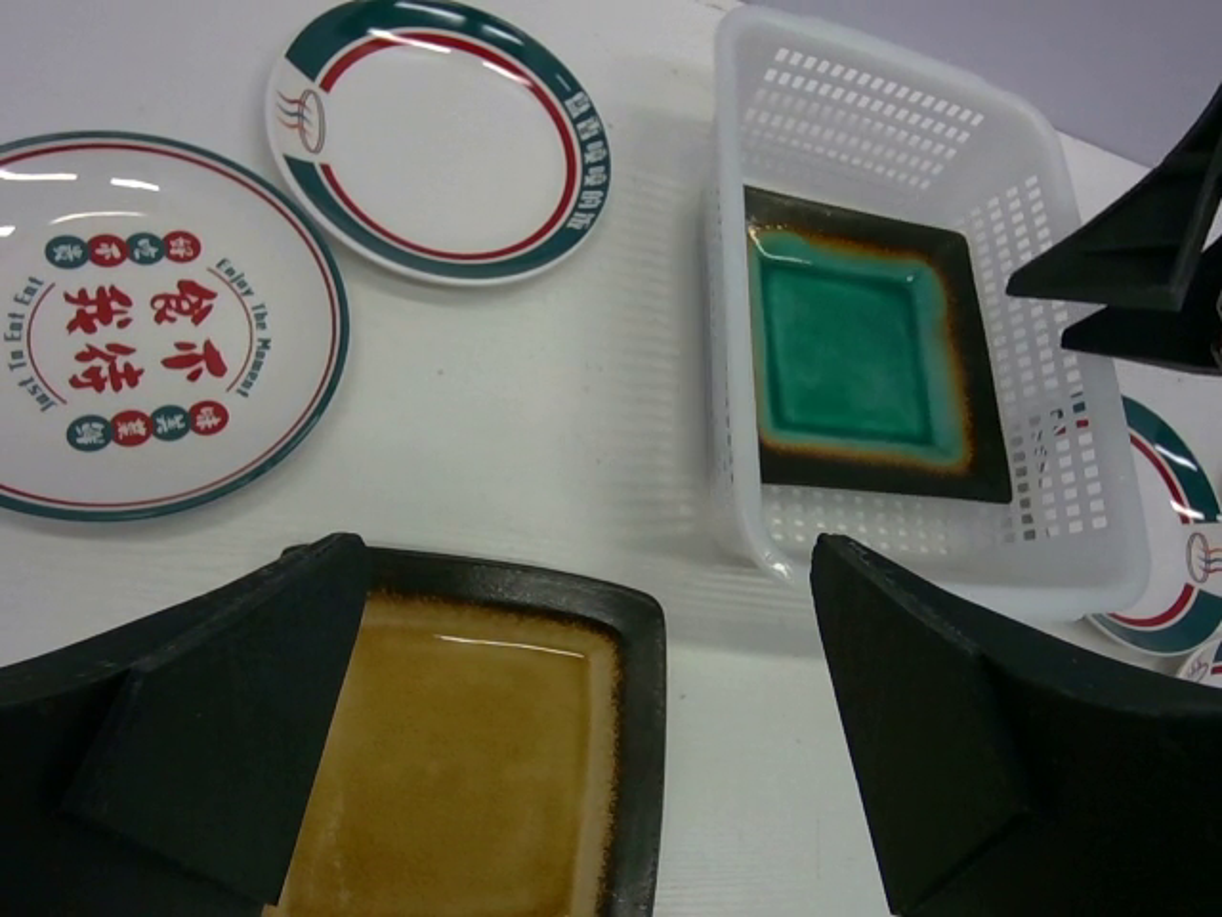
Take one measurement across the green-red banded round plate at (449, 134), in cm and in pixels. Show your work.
True size: about 19.7 cm
Opposite edges: (270, 142), (608, 142)
Apparent size = 608 - 270 = 338 px
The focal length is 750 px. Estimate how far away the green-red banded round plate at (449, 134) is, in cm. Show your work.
Depth = focal length * true size / apparent size = 750 * 19.7 / 338 = 43.7 cm
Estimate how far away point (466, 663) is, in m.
0.365
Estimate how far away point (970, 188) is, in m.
0.535
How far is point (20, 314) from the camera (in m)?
0.346
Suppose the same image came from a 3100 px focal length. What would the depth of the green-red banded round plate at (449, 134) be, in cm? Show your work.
Depth = focal length * true size / apparent size = 3100 * 19.7 / 338 = 180.7 cm
